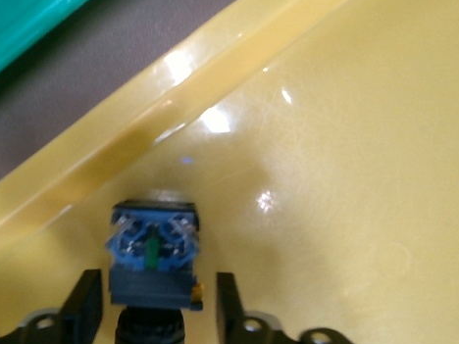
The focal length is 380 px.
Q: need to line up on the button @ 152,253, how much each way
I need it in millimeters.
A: left 2, up 25
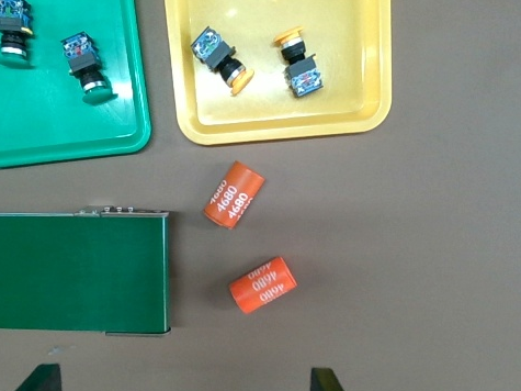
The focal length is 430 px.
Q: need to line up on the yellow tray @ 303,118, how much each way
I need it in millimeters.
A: right 125, up 150
